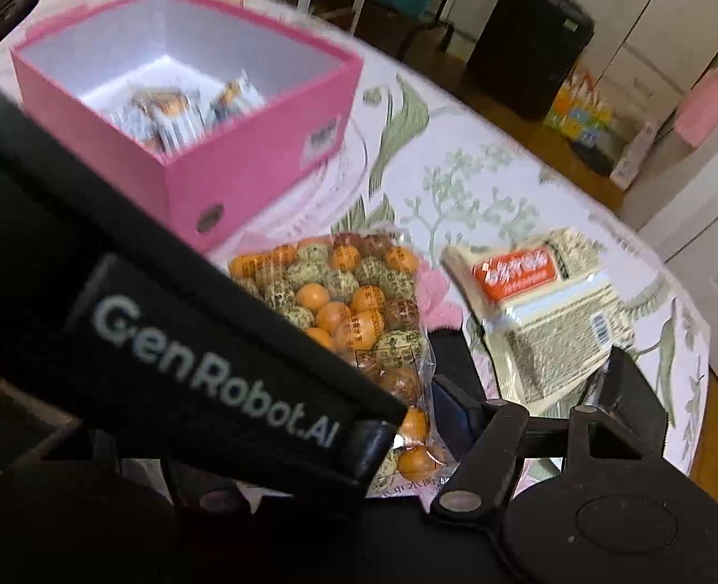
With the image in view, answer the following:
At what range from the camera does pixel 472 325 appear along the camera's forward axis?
0.32m

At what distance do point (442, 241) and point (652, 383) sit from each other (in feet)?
0.90

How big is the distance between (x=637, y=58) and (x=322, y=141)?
164.7 cm

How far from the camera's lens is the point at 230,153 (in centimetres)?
23.5

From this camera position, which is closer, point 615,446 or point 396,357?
point 615,446

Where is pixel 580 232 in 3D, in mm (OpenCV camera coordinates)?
(266, -71, 431)

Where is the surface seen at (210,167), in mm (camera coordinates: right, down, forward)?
(-89, -76, 227)

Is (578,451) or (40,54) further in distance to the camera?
(40,54)

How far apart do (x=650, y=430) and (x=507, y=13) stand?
148.0 centimetres

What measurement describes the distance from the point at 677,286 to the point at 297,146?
54.4 cm

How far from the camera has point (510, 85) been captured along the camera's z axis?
138.5 cm

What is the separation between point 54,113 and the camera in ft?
0.79

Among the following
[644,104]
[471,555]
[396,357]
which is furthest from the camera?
[644,104]

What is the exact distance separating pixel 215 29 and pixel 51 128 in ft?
0.66

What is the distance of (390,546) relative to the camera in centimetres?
5.0

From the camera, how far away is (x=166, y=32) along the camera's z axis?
1.263 ft

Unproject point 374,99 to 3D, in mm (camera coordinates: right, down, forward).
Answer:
(20, -232, 452)

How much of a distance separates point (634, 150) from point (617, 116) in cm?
17.6

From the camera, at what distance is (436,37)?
1544 millimetres

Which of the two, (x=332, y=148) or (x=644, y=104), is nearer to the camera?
(x=332, y=148)

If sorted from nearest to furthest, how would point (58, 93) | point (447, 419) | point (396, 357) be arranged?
point (447, 419), point (396, 357), point (58, 93)

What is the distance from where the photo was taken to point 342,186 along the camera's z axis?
0.36 metres

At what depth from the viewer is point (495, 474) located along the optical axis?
66mm
